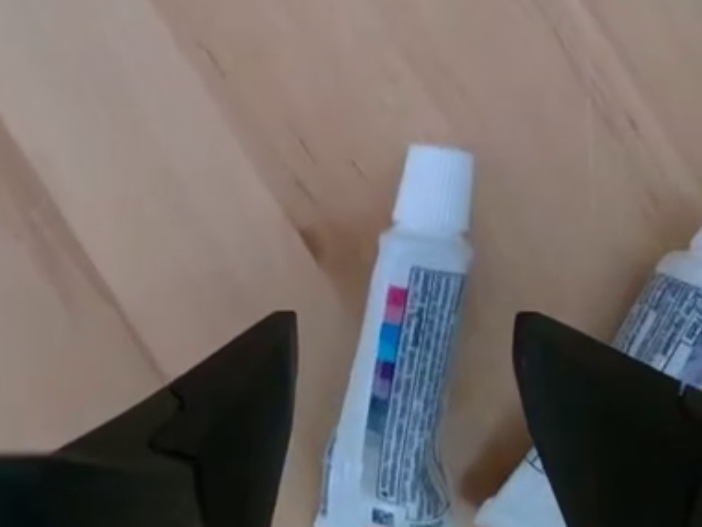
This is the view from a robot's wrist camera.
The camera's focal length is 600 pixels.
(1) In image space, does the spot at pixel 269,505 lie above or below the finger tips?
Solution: Below.
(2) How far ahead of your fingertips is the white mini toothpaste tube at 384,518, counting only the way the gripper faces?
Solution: Around 0.007 m.
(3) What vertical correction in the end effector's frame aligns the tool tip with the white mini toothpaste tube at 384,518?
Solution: Down 0.049 m.
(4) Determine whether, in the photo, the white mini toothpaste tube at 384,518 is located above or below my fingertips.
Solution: Below.
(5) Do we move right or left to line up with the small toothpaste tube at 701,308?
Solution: Right.
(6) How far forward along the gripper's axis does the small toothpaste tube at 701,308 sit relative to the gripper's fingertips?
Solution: Around 0.017 m.
